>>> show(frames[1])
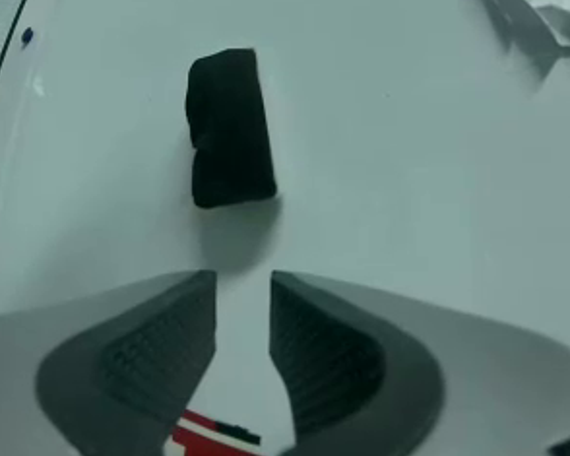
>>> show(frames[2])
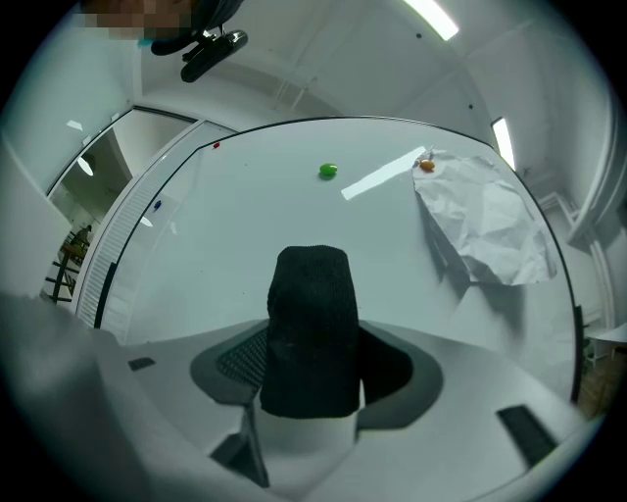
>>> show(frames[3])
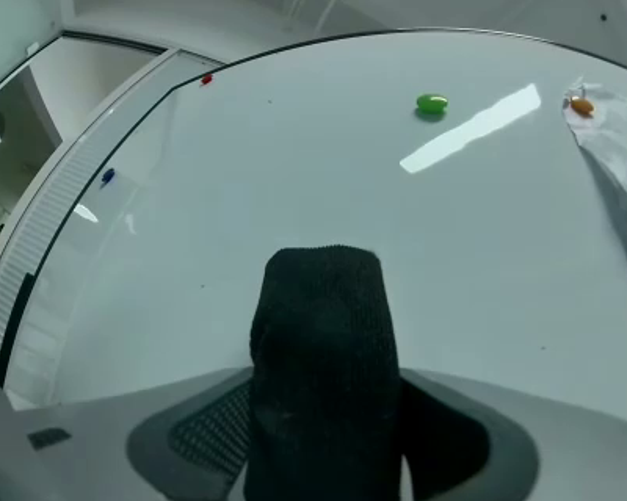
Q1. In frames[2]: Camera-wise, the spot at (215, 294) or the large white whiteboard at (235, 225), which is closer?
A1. The spot at (215, 294).

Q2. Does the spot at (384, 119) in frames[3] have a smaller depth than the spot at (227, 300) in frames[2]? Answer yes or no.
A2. No.

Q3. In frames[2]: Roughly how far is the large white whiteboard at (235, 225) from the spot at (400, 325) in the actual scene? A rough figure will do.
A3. About 24 cm.

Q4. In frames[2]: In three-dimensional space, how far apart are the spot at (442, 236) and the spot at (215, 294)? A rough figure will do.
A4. About 28 cm.

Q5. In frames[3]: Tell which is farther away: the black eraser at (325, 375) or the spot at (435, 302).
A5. The spot at (435, 302).

